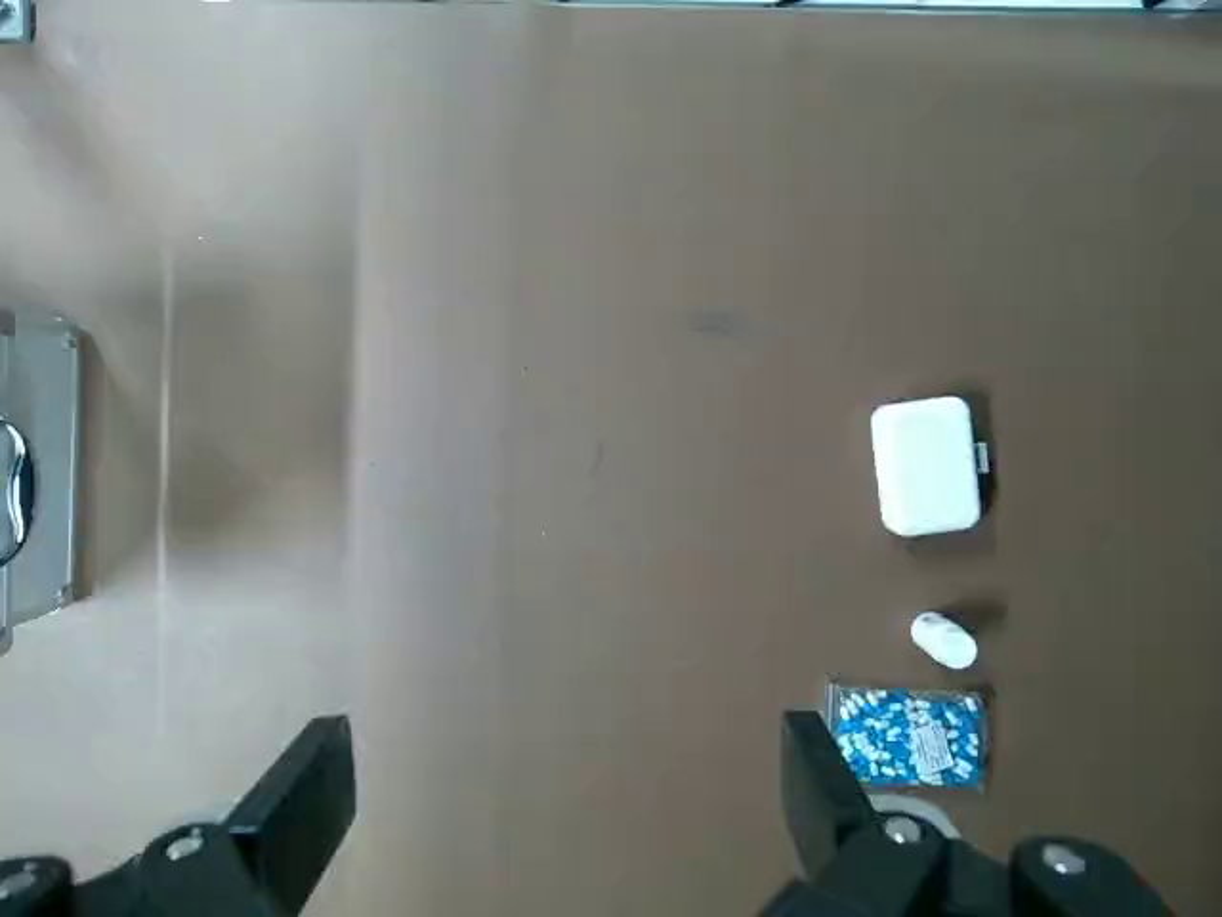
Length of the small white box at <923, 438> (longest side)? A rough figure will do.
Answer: The physical length of the small white box at <923, 438> comes to roughly 11 centimeters.
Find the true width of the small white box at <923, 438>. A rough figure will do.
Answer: Side to side, the width of the small white box at <923, 438> is about 8 centimeters.
